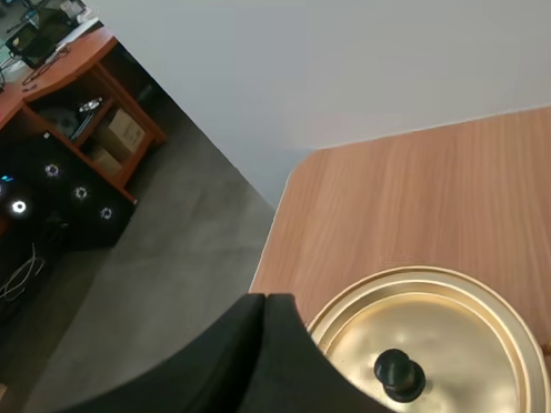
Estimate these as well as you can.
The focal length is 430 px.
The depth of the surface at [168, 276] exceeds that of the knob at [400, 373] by 151 cm.
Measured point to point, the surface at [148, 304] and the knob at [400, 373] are 159 cm apart.
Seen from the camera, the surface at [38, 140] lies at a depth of 193 cm.
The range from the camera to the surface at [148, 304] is 171 cm.
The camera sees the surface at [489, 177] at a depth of 42 cm.
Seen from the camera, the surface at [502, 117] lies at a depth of 46 cm.
